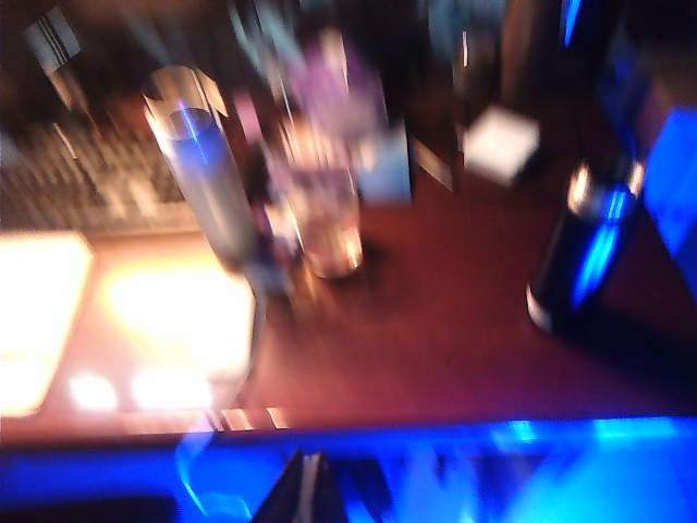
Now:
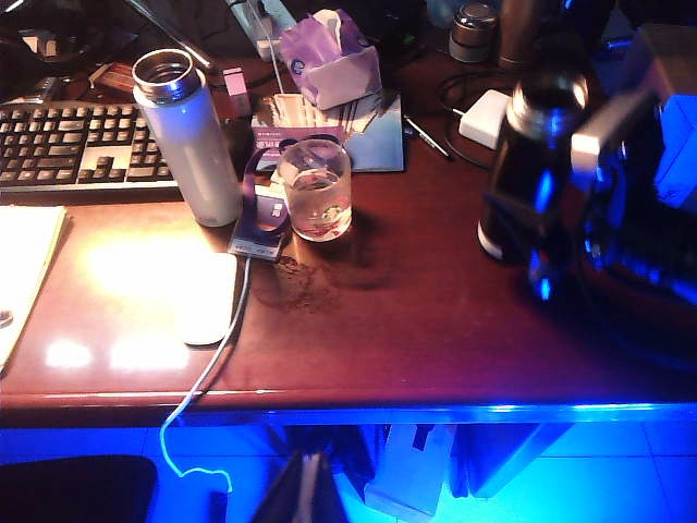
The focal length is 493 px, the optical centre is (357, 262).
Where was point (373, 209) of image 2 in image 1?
[381, 239]
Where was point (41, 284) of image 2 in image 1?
[73, 322]
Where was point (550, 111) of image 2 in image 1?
moved
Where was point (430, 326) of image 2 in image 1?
[442, 354]
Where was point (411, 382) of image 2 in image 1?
[424, 410]
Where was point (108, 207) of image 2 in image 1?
[131, 245]
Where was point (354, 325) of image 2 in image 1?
[368, 354]
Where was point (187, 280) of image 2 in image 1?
[207, 314]
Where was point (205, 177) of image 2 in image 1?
[222, 216]
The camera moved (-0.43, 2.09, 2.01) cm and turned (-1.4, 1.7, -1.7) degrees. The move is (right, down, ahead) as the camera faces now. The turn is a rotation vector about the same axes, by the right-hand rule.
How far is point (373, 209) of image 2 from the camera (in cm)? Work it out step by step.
Same point in image 1: (381, 239)
Lens distortion: small
Corrected for the turn = (381, 239) rotated by (1.4, -1.7, 1.7) degrees = (367, 227)
Shift in y = 227 - 209 = 18 px
Pixels from centre = 227 - 262 = -35 px
Depth = (focal length * move down - pixels from centre * move ahead) / shift = (493 * 2.09 - (-35) * 2.01) / 18 = (1030.37 - (-70.35)) / 18 = 1100.72 / 18 = 61.2 cm
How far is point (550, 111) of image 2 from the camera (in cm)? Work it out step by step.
Same point in image 1: it moved, so can't triangulate
Estimated depth ≈ 36.3 cm
